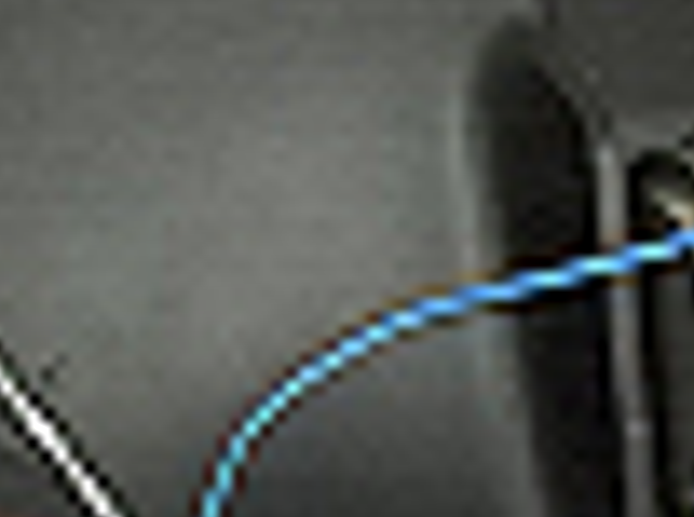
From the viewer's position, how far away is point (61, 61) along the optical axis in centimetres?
41.8

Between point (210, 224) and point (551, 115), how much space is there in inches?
4.81

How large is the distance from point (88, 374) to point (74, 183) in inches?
2.43

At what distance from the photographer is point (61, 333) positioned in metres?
0.405

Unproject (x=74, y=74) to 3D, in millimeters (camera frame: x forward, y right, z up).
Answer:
(418, -89, 62)

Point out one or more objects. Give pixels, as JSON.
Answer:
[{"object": "thin blue wire", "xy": [591, 265]}]

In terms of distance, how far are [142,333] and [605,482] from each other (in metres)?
0.156

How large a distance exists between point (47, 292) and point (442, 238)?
12.9 centimetres

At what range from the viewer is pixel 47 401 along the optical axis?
1.318 feet

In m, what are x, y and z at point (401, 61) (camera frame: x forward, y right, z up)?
(0.433, 0.020, 0.070)

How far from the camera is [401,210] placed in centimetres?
42.4

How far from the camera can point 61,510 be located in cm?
43.3

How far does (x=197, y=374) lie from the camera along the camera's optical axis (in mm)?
408

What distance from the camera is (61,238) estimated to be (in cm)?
41.0

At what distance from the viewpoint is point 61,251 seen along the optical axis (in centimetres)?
40.9
